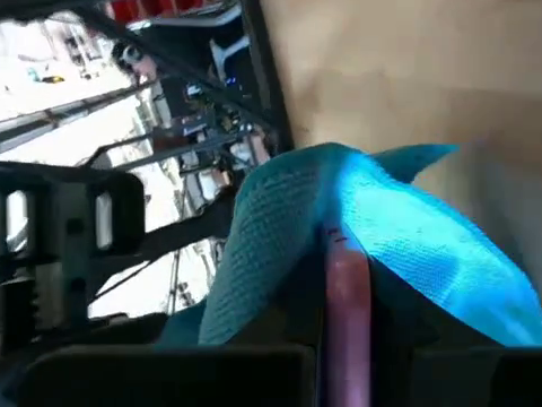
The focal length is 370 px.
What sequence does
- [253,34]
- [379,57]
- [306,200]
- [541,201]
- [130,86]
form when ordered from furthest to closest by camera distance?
[130,86]
[253,34]
[379,57]
[541,201]
[306,200]

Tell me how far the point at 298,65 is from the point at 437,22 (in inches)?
12.34

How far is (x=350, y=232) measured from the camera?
9.8 centimetres

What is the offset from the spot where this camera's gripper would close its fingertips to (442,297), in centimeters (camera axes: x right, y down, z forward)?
(3.3, 1.0, 0.2)

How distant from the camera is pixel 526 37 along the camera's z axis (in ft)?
0.379

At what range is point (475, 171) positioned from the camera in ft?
0.536

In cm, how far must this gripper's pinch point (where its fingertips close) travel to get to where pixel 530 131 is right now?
8.8

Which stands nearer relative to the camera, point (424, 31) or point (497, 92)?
point (497, 92)

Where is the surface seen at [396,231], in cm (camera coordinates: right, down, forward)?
(3.7, 0.8, 10.5)

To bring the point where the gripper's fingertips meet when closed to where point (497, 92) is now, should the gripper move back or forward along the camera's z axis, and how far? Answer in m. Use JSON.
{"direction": "forward", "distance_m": 0.028}

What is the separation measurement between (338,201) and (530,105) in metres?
0.085

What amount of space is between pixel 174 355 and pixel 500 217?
0.164 meters

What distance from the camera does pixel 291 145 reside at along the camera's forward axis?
59.5 cm

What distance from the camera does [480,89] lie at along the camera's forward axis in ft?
0.475

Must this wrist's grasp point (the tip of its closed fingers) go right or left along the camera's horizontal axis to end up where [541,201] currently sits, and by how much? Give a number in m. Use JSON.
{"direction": "right", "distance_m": 0.081}

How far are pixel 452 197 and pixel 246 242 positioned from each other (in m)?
0.145

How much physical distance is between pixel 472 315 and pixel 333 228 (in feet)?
0.190

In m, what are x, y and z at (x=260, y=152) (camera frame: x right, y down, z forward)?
(-0.059, -0.316, 2.284)

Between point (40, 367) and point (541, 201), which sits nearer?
point (40, 367)

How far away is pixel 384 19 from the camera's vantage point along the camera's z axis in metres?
0.209

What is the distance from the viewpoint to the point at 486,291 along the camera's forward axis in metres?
0.113

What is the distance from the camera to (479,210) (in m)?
0.170

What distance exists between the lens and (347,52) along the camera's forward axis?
0.283 meters

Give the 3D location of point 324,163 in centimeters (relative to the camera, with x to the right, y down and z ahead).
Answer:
(1.5, -1.1, 9.7)

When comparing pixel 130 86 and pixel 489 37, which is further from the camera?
pixel 130 86

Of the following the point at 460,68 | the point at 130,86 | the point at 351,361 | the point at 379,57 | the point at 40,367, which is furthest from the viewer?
the point at 130,86

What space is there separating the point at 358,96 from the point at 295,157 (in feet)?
0.690
